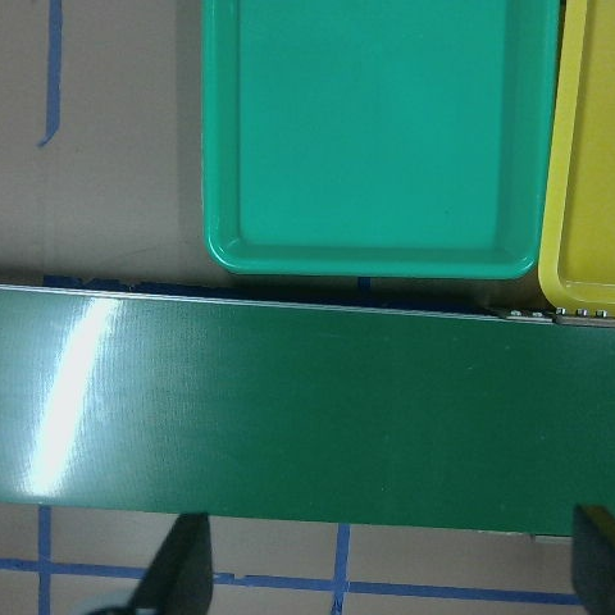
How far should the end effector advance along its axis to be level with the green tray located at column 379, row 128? Around 311 millimeters to go.
